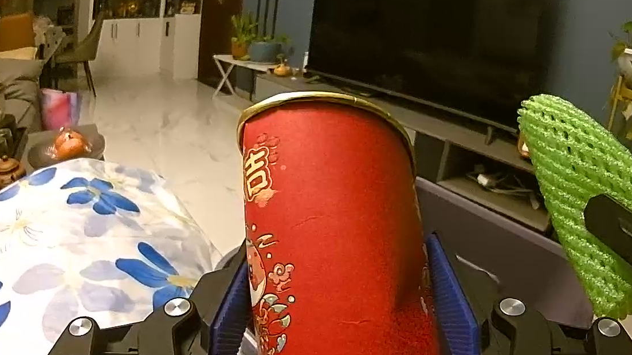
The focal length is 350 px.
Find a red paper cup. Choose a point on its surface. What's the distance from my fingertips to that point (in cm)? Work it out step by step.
Where the fingertips would meet: pixel (346, 245), depth ~ 13.1 cm
Red paper cup: pixel (333, 247), depth ~ 8.0 cm
Ahead = object depth - fingertip depth = 8.0 - 13.1 = -5.1 cm
Right of the fingertips ~ -0.3 cm
Down from the fingertips ~ -1.3 cm
Distance = sqrt(ahead**2 + right**2 + down**2) = sqrt((-5.1)**2 + (-0.3)**2 + (-1.3)**2) = 5.3 cm
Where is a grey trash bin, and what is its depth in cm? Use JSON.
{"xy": [510, 247], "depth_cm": 29.0}
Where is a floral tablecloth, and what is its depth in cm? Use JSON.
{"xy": [63, 225], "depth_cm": 23.2}
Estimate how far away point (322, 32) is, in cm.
214.7
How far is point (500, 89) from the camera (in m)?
1.395
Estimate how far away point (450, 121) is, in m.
1.632
